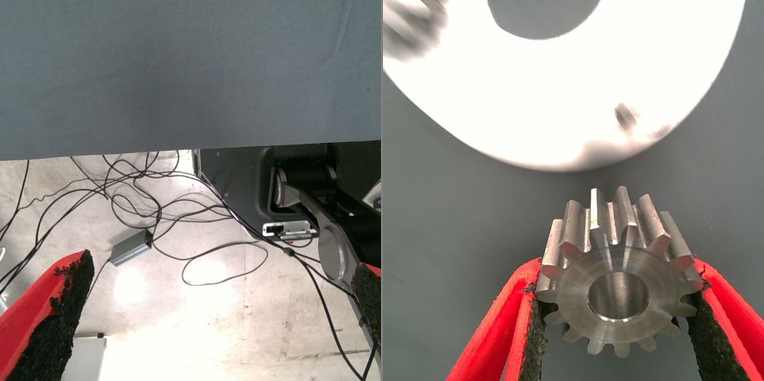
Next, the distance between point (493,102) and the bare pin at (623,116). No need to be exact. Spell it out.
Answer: forty-nine millimetres
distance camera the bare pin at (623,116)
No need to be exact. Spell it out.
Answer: one hundred eighteen millimetres
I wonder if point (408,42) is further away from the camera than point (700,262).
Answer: yes
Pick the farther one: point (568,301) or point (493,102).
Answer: point (493,102)
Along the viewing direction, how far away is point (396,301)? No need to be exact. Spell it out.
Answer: one hundred fifty-four millimetres
